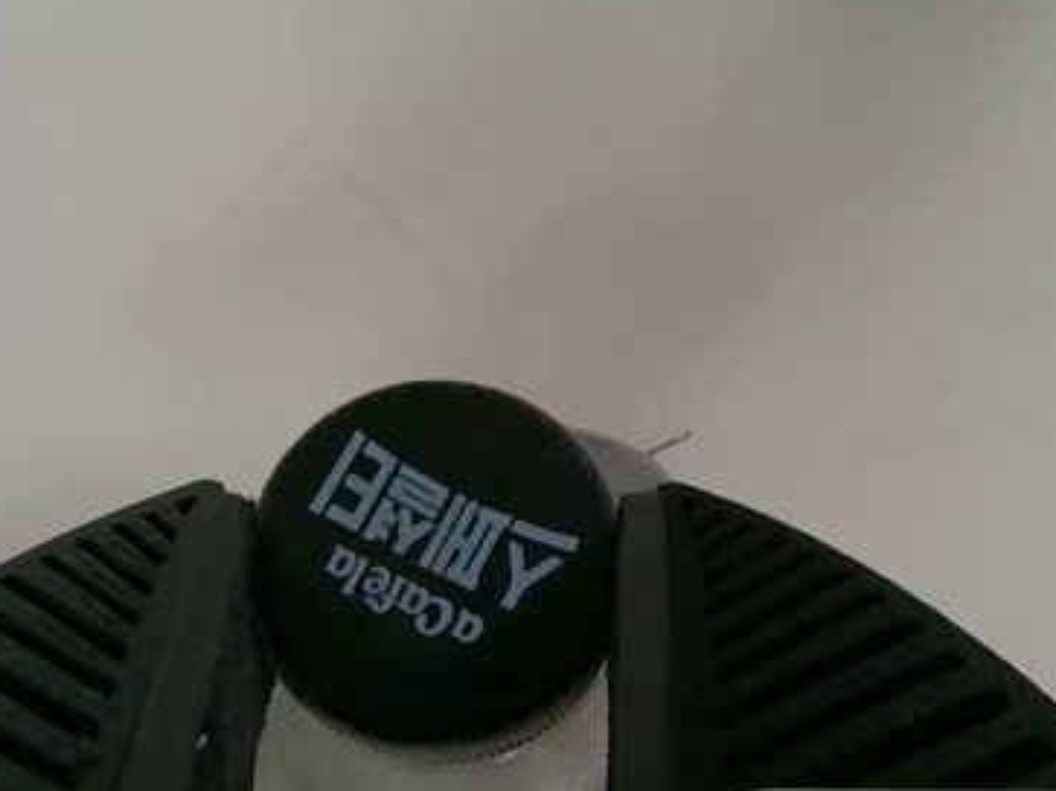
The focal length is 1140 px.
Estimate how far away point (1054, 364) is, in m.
0.32
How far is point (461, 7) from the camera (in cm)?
36.7
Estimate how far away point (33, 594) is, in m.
0.10
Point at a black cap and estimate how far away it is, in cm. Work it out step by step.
Position in the image: (437, 522)
Edges: (434, 382), (434, 745)
Apparent size = 745 - 382 = 363 px
Real size ≈ 3.8 cm
Depth = focal length × real size / apparent size = 1140 × 3.8 / 363 = 11.9 cm
